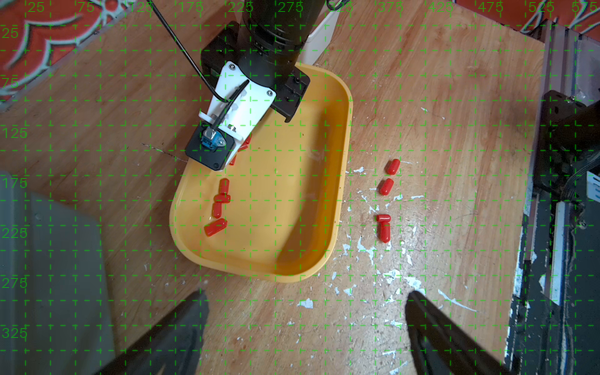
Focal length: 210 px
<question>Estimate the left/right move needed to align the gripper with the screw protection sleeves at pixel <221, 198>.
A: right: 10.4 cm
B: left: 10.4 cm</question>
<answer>B</answer>
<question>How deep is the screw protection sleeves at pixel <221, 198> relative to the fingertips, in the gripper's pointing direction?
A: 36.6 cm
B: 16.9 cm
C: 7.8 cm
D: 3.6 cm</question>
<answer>B</answer>
